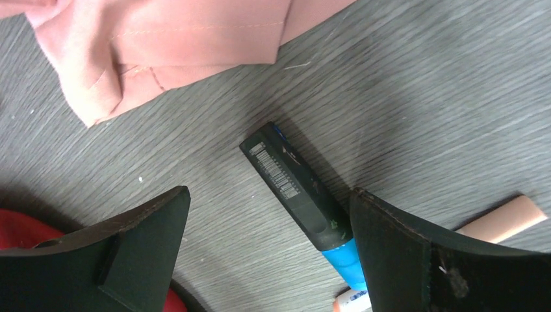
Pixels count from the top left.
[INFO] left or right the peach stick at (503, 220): right
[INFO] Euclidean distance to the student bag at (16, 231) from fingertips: 189 mm
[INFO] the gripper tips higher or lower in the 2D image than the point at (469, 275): higher
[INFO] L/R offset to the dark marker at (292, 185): 13 mm right
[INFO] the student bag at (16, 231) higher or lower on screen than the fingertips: lower
